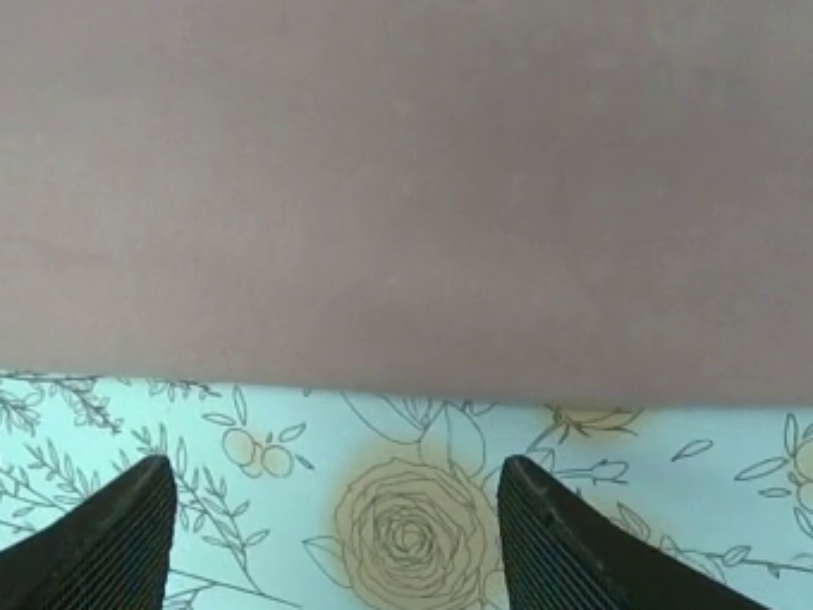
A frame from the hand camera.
Query: how far is the wrinkled pink cloth near <598, 87> off the gripper centerline, left or right? In inches, please. Answer in JSON. Count right as positive.
Result: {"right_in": 2.0}
Query: What's the approach distance from the fingertips to the wrinkled pink cloth near <598, 87>? In inches, please. Answer in JSON.
Result: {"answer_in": 3.0}
